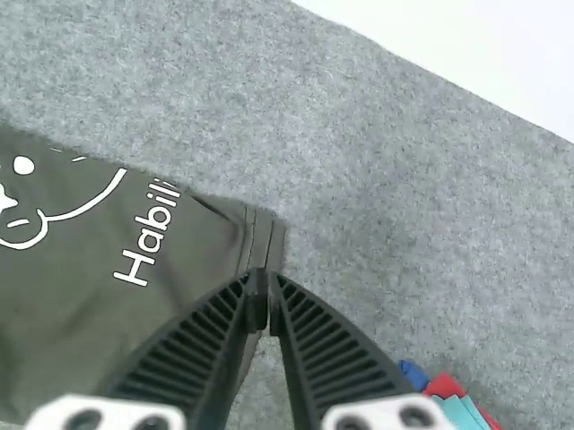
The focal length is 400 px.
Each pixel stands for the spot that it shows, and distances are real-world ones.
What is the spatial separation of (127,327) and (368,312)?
0.16m

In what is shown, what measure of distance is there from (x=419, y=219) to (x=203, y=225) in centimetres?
16.5

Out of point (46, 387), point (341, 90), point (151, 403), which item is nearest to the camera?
point (151, 403)

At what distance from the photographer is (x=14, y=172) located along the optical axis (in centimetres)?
24.0

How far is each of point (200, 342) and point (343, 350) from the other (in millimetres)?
34

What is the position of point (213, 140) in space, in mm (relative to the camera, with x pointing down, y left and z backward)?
(-52, 56, -279)

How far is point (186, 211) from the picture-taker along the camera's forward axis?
0.27 meters

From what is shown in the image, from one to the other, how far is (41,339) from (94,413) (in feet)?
0.65

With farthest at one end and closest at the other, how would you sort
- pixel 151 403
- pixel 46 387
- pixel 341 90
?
pixel 341 90, pixel 46 387, pixel 151 403

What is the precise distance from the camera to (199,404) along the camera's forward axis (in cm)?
8.0

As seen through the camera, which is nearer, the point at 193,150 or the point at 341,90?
the point at 193,150

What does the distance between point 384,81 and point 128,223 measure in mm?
223

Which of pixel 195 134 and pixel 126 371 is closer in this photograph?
pixel 126 371

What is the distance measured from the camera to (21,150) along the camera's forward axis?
24.3 centimetres

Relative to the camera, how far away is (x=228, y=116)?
11.20 inches

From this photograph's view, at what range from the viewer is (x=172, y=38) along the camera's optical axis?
28.2 cm

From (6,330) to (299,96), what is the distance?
0.24 meters

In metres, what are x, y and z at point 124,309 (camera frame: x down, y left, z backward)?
(0.057, 0.104, -0.246)

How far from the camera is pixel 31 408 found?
0.22 meters

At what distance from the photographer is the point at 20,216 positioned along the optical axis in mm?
237

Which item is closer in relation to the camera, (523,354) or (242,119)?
(242,119)

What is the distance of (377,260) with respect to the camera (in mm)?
300

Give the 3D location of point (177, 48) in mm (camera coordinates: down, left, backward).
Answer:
(-116, 82, -281)
